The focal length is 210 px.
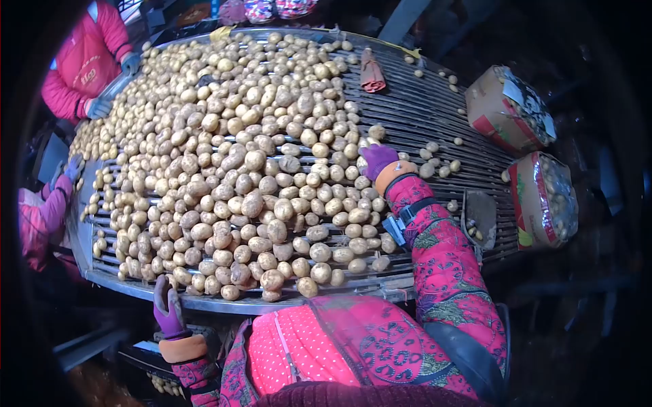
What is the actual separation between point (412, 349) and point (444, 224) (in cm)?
24.9

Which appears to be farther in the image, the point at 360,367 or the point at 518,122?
the point at 518,122

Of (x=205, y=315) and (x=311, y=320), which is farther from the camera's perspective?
(x=205, y=315)

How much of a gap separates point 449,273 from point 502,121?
31.69 inches

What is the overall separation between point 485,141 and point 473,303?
93.1cm

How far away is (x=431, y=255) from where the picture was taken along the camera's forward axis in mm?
313

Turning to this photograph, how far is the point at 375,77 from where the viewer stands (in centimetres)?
62.1

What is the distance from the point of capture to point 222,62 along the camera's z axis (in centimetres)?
48.8

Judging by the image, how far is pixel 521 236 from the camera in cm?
66.6

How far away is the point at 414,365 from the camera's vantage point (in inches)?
5.29

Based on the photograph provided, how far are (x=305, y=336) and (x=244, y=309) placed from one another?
0.229 m

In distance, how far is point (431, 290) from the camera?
0.258 metres

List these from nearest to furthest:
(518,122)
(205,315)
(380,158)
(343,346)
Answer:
(343,346) < (380,158) < (518,122) < (205,315)

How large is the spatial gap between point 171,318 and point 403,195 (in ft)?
1.704

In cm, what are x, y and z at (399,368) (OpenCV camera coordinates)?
(5.6, 14.6, 13.9)

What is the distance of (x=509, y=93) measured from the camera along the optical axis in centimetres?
54.3

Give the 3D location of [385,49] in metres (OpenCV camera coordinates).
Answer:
(0.221, -0.710, 0.726)

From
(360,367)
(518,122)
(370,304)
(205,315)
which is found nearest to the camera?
(360,367)

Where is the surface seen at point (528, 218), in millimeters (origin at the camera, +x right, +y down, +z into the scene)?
(821, 49, 608)

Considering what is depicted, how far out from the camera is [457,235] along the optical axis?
31.5 cm

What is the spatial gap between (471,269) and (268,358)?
30.6cm

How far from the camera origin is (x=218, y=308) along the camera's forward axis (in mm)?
374

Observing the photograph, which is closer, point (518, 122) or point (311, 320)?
point (311, 320)
